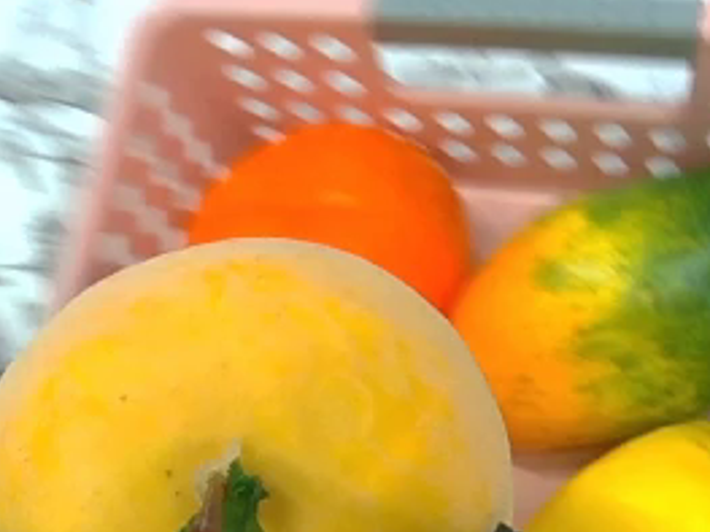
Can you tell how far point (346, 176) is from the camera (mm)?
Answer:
292 millimeters
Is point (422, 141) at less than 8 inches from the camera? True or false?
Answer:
False
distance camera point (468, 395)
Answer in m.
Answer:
0.134 meters
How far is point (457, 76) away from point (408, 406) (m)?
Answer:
0.251 meters
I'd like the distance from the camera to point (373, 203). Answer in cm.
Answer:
29.0 centimeters
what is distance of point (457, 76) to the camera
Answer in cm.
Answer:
36.2 centimeters
